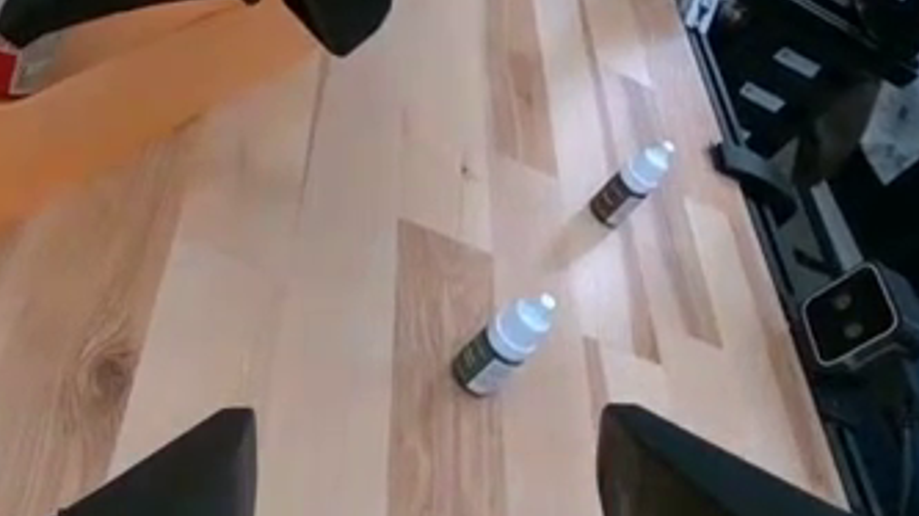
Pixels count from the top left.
Check: the bottle located at [503, 343] lies to the left of the end effector? Yes or no?
No.
I need the approach-axis distance from the fingertips to the bottle located at [503, 343]. I need it in meters.
Around 0.199 m.
